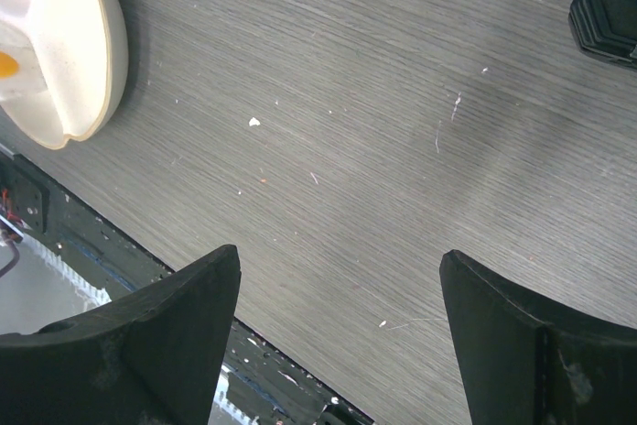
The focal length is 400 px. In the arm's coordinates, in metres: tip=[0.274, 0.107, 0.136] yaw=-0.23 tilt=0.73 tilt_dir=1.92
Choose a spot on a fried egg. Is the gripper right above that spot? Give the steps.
Fried egg: at (2, 70)
Going straight down, the gripper lands at: (427, 188)
Error right in the image ≈ -0.380 m
Error up in the image ≈ 0.082 m
Image right, in the arm's axes = (cos(yaw), sin(yaw)) = (cos(-0.23), sin(-0.23)) = (0.974, -0.228)
Image up, in the arm's axes = (-sin(yaw), cos(yaw)) = (0.228, 0.974)
Move = error right · image right + error up · image up = -0.380 · (0.974, -0.228) + 0.082 · (0.228, 0.974) = (-0.351, 0.167) m
Goal = tip + move = (0.274, 0.107) + (-0.351, 0.167) = (-0.077, 0.274) m
Length of the move = √((-0.351)² + 0.167²) = 0.389 m
Lined up (within 0.02 m)? 0.389 ≥ 0.02, so no
